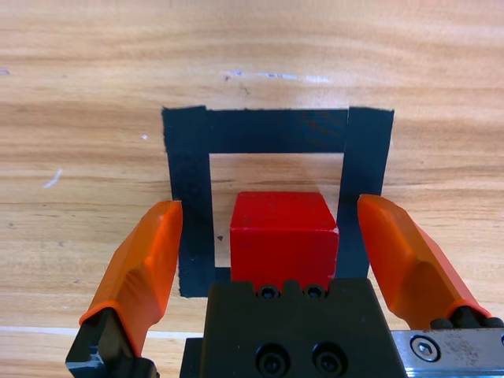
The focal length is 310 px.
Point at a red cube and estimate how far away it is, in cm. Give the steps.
Pixel: (284, 231)
Opposite edges: (230, 241), (338, 241)
Size in pixels = 338 - 230 = 108 px
Actual size ≈ 3.9 cm
Depth = focal length × actual size / size in pixels = 310 × 3.9 / 108 = 11.2 cm
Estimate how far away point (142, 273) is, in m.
0.097
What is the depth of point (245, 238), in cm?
11.1
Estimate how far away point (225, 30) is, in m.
0.126
